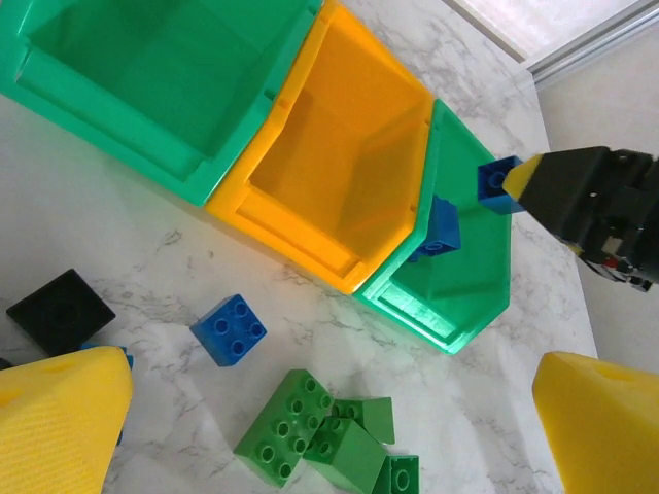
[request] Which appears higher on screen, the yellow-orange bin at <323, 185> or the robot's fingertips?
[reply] In the image, the yellow-orange bin at <323, 185> appears higher than the robot's fingertips.
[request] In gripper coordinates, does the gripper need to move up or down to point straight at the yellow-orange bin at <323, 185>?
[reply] It's down.
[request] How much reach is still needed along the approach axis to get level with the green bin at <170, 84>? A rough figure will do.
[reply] 22 cm or so.
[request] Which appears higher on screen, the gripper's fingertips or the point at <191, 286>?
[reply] In the 2D image, the point at <191, 286> appears higher than the gripper's fingertips.
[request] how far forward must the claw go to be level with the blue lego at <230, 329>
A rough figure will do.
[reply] 11 cm along the approach axis.
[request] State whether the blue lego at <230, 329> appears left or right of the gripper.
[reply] I'm going with left.
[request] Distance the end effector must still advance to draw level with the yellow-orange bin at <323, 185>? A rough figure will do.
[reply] Something like 25 cm.
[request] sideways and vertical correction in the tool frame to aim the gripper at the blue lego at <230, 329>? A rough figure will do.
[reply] Go 6 cm to the left and 9 cm down.
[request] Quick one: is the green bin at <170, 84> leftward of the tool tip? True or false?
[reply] true
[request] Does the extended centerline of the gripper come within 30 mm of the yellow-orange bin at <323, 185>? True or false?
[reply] false
